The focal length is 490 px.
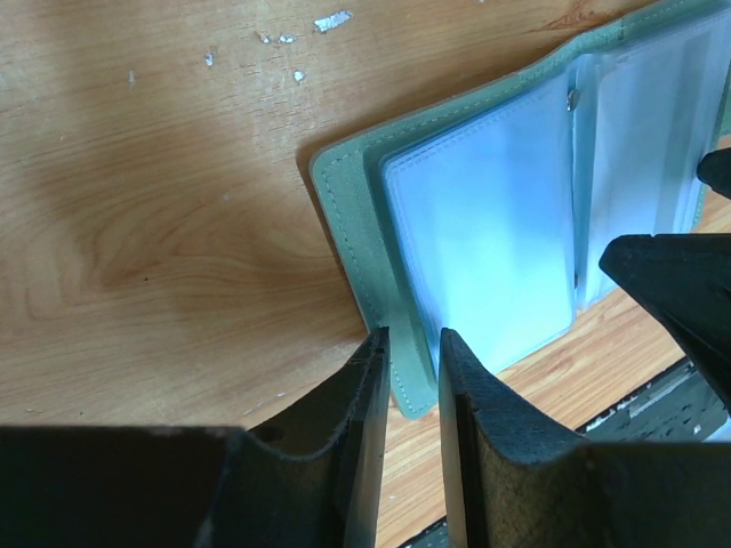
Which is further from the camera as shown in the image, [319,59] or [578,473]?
[319,59]

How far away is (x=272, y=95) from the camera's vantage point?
108 millimetres

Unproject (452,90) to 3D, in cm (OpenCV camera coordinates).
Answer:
(2.3, -4.7, 12.5)

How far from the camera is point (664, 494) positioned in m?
0.029

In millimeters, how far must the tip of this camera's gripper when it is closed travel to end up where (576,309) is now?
74

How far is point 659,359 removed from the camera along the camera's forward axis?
25.8 centimetres

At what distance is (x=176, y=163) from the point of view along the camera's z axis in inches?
4.17

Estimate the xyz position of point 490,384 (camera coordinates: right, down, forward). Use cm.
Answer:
(2.5, 2.2, 9.7)

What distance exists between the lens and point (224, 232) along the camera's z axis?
0.117 meters

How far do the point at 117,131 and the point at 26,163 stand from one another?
0.016 metres

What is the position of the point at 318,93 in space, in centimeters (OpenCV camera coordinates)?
(-1.0, -4.0, 11.1)

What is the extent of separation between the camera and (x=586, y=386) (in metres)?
0.232

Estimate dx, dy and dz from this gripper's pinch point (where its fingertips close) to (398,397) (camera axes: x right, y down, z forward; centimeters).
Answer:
(-0.3, 2.3, 1.8)

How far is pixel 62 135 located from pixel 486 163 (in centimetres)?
9.5

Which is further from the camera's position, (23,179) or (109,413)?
(109,413)

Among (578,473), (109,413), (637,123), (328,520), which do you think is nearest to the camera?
(578,473)

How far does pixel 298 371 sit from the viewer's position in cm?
14.6

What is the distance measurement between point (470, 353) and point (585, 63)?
88 millimetres

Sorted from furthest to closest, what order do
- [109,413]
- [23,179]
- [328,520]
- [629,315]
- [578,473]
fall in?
1. [629,315]
2. [109,413]
3. [23,179]
4. [328,520]
5. [578,473]

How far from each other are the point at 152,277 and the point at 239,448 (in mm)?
91

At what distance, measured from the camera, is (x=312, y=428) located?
0.077 metres

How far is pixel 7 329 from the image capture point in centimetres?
10.7

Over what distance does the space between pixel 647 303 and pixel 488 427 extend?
96 millimetres

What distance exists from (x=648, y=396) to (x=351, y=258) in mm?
230

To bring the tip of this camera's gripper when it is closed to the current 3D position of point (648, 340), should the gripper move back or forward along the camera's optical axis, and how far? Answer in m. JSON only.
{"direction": "forward", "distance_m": 0.092}

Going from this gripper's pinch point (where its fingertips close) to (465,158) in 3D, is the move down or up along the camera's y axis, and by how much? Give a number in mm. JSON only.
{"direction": "up", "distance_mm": 49}

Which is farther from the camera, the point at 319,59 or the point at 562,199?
the point at 562,199
